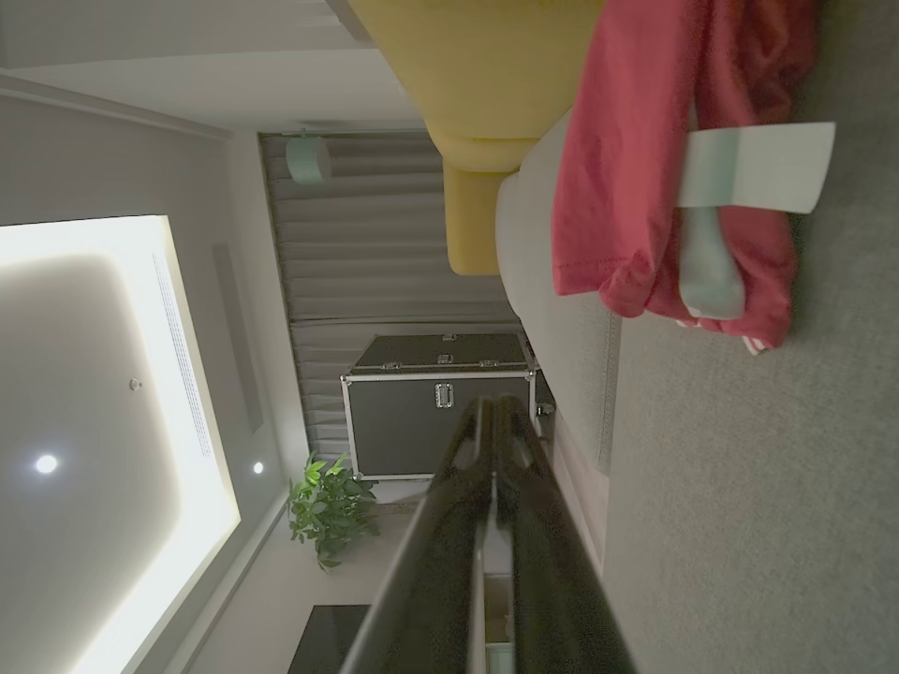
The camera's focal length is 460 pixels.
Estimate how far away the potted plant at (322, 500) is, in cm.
353.8
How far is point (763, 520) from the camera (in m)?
0.186
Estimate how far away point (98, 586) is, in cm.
232.8
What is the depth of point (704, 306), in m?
0.177
